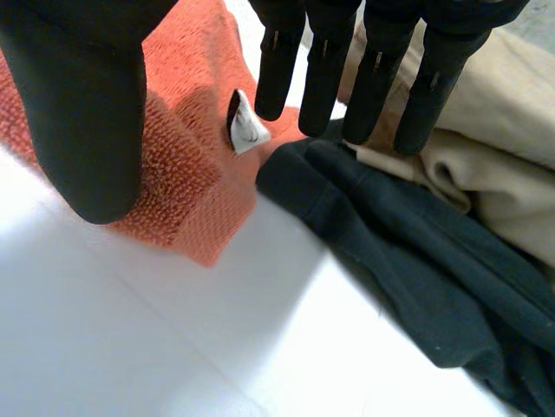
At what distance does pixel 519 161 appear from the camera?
163 mm

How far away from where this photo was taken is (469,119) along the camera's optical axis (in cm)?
15.6

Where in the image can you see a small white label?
(244, 126)

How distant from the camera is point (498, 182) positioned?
0.544ft

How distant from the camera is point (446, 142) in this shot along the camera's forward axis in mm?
177

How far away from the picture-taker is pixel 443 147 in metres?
0.177

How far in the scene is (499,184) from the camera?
165mm

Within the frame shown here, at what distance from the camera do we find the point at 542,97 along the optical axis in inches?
5.70

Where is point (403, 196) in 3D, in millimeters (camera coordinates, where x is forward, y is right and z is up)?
(200, 76, 5)

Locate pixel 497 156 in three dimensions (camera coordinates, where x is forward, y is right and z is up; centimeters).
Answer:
(16.6, 11.0, 2.4)

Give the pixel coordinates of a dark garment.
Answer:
(408, 252)

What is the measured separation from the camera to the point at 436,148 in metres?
0.179

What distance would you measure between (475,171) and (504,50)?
0.056m
